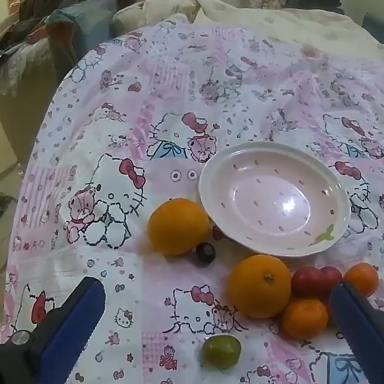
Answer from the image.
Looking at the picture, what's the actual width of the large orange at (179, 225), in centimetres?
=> About 6.5 centimetres.
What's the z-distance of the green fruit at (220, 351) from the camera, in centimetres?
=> About 19.6 centimetres.
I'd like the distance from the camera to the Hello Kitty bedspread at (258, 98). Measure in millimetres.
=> About 511 millimetres.
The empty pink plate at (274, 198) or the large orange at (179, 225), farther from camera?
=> The empty pink plate.
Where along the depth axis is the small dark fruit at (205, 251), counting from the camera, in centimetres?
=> About 27.4 centimetres.
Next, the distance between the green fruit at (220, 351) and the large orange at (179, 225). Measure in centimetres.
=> About 12.4 centimetres.
